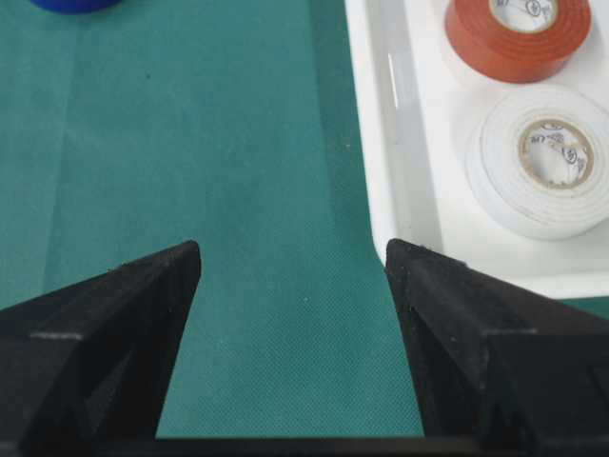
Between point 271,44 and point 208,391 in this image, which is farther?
point 271,44

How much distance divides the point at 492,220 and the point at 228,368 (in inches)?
5.65

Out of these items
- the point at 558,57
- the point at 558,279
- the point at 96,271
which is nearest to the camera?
the point at 558,279

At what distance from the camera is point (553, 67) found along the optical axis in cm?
31.5

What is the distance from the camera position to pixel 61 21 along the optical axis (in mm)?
328

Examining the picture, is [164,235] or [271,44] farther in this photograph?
[271,44]

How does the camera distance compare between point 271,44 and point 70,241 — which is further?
point 271,44

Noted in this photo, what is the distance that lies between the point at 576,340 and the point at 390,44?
0.895ft

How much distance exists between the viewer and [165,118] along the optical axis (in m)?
0.311

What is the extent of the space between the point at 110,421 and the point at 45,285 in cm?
18.6

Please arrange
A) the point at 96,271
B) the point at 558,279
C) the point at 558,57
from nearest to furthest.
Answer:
the point at 558,279
the point at 96,271
the point at 558,57

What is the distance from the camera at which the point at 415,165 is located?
0.307 metres

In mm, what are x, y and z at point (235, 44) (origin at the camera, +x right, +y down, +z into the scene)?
(-35, -103, 329)

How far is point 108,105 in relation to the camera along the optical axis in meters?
0.312

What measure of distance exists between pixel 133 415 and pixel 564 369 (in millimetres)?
81

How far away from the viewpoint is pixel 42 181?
29.6 centimetres

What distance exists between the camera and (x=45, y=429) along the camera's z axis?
0.078 meters

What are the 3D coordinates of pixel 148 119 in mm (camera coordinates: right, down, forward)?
(-77, -60, 311)

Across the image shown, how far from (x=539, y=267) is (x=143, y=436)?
0.225 meters

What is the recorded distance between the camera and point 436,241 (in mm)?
294

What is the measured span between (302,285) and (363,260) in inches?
1.25

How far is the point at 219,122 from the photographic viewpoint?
312mm

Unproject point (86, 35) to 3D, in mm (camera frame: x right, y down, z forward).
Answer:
(-114, -107, 326)
